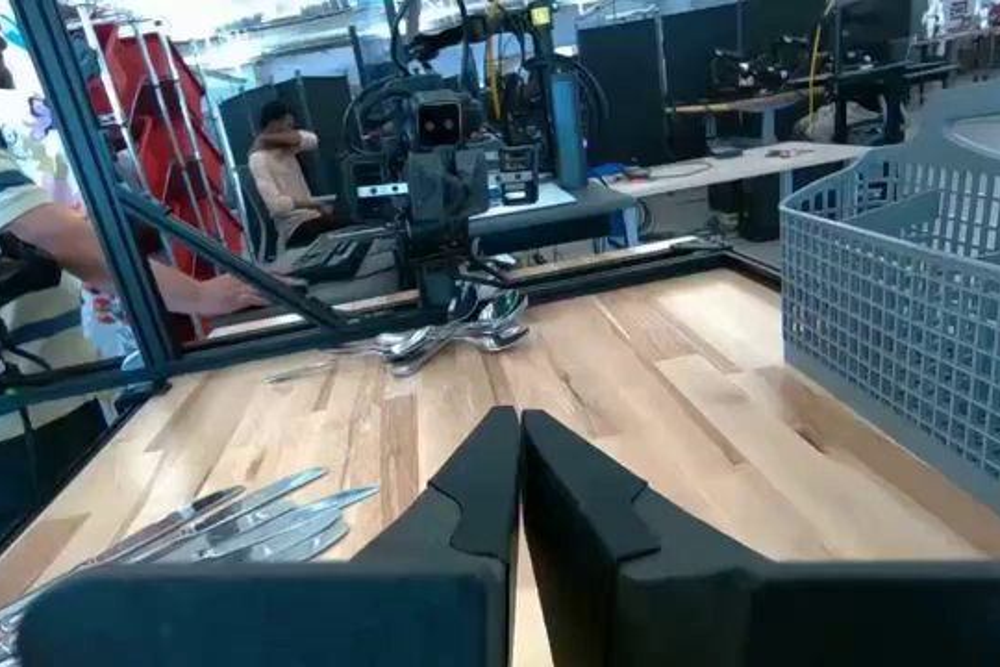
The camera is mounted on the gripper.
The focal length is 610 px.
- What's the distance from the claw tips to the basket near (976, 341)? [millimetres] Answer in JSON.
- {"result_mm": 333}
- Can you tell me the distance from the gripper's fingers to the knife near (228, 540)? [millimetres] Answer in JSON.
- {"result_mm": 365}
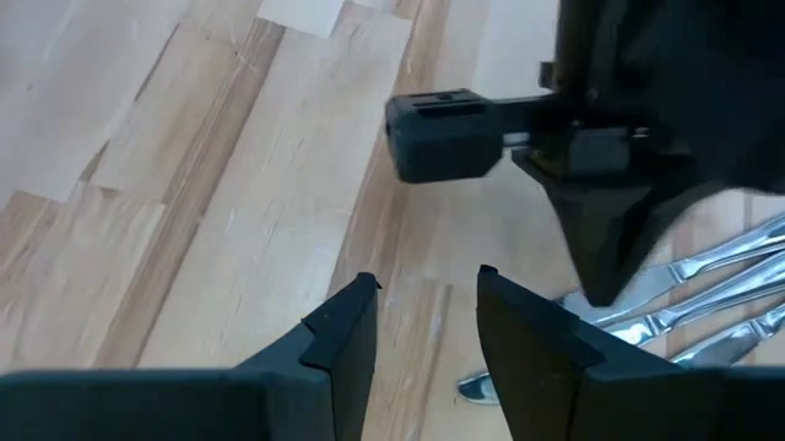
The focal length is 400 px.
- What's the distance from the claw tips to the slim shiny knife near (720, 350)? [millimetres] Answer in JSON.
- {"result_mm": 207}
